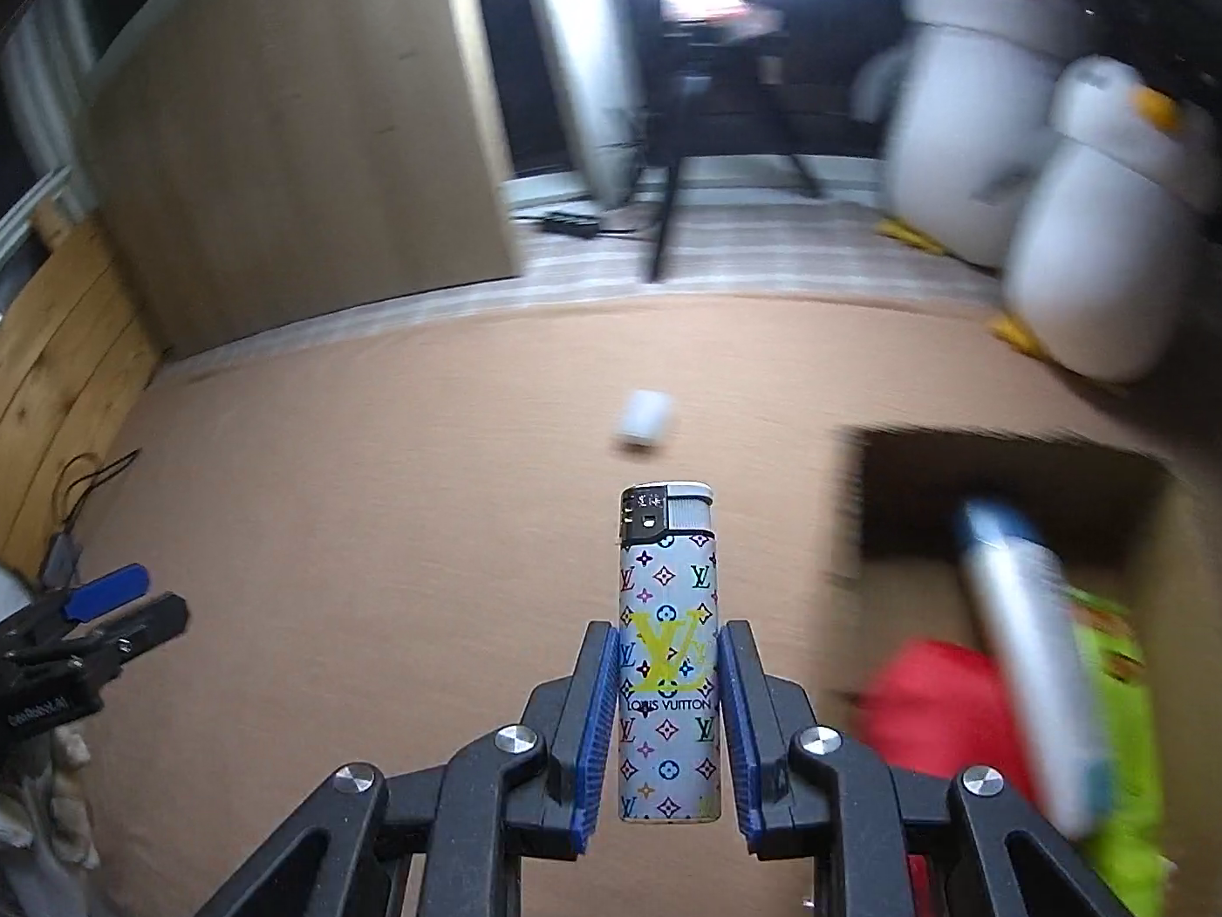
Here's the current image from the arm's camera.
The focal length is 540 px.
To spot the red cloth @ (937, 715) near the beginning of an edge-to-edge sweep of the photo, should the sweep begin at the right or left edge?

right

Suppose the image is mirrored across its vertical midline. Is the red cloth @ (937, 715) then right or left of centre?

left

